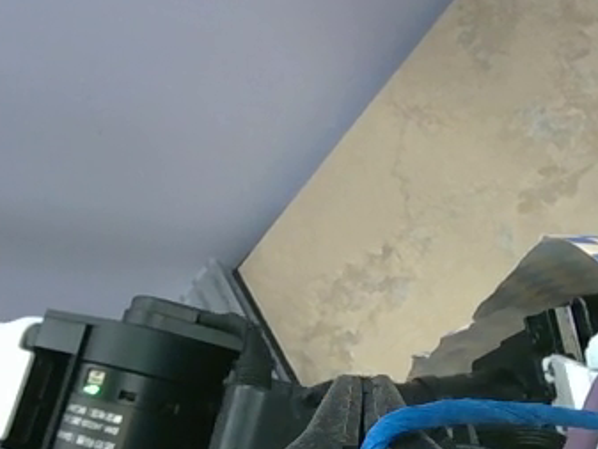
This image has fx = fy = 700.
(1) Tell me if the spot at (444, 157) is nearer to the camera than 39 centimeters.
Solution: no
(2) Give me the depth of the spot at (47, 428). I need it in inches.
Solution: 10 inches
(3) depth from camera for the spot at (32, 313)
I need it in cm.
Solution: 87 centimeters
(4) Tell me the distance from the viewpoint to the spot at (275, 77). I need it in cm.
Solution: 81 centimeters
